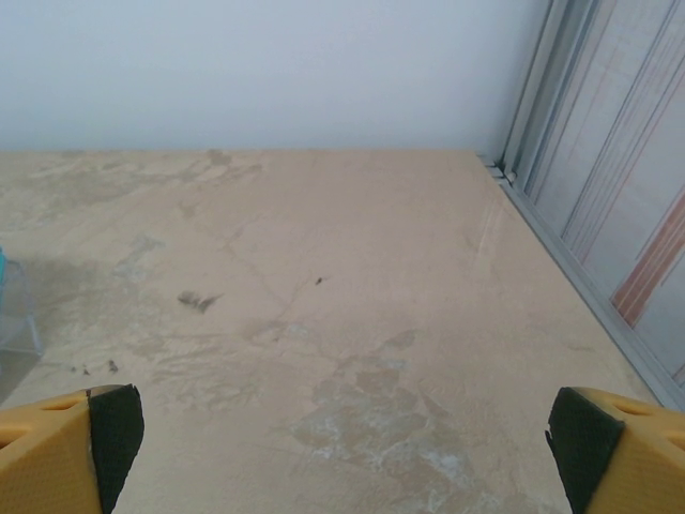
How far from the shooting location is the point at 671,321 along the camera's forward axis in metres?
0.345

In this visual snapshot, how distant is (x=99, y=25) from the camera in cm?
48.1

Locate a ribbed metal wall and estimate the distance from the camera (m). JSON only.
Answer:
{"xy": [609, 181], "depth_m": 0.412}

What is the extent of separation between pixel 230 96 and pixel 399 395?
17.30 inches

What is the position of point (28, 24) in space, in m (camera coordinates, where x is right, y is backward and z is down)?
(-0.354, -0.476, -0.262)

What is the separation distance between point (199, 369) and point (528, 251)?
31.0 cm

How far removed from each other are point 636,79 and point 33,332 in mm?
530

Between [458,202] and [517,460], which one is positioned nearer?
[517,460]

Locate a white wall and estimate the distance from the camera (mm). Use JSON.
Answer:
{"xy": [267, 64], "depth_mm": 524}

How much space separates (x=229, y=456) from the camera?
24.0 cm

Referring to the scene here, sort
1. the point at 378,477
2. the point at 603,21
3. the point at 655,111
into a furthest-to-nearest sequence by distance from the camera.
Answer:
the point at 603,21, the point at 655,111, the point at 378,477

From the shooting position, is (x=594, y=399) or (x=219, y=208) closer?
(x=594, y=399)

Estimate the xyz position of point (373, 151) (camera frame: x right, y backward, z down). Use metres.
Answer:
(0.043, -0.551, -0.134)

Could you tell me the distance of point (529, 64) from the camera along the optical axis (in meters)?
0.519

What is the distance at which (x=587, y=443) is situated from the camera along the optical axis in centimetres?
8.1

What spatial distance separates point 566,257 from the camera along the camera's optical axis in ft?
1.459

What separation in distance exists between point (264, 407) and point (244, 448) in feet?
0.090

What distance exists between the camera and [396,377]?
0.286m

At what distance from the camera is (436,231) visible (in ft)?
1.377
